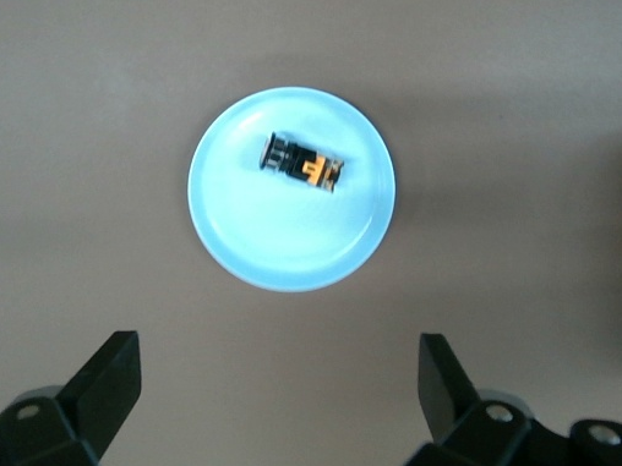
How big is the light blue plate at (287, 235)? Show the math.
Actual size ≈ 18.5 cm
Edge pixels: (189, 188), (394, 188)
Size in the image = 394 − 189 = 205 px
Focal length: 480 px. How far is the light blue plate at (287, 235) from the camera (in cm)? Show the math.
Distance = focal length × actual size / size in the image = 480 × 18.5 / 205 = 43.3 cm
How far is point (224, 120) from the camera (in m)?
0.42
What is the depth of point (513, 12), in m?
0.42
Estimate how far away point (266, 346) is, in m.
0.47
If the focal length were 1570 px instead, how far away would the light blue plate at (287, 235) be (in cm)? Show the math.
Distance = focal length × actual size / size in the image = 1570 × 18.5 / 205 = 141.7 cm
